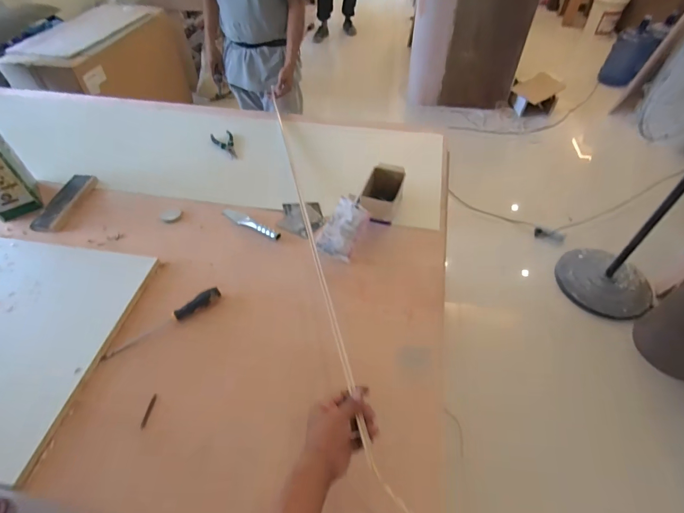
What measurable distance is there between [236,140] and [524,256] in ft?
5.27

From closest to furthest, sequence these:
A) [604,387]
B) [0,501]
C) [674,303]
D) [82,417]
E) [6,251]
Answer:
[82,417] → [6,251] → [0,501] → [674,303] → [604,387]

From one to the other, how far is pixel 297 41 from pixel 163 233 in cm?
97.0

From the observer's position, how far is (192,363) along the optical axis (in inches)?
29.06

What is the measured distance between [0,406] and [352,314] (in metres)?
0.76

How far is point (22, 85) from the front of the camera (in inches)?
76.78

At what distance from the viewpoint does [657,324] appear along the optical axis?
1655mm

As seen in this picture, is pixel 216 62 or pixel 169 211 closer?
pixel 169 211

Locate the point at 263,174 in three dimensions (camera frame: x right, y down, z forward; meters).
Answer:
(-0.293, -0.307, 1.393)

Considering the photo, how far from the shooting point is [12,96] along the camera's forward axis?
1484 millimetres

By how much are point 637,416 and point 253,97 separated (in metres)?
2.21

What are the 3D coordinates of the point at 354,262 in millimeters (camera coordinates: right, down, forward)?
(30, 13, 884)

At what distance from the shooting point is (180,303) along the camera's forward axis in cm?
80.5

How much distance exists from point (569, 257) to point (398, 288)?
1.41 metres

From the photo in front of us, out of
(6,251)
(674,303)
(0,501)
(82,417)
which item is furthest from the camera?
(674,303)

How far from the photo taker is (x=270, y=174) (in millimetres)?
1392

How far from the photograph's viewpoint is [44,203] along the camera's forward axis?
41.28 inches

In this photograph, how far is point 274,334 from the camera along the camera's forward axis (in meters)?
0.78

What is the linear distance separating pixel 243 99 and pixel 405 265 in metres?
1.23

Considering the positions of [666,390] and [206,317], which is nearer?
[206,317]

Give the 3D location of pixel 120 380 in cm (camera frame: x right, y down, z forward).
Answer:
(-42.3, 23.6, 71.1)

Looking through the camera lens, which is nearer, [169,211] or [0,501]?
[169,211]

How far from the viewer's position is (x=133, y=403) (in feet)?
2.27
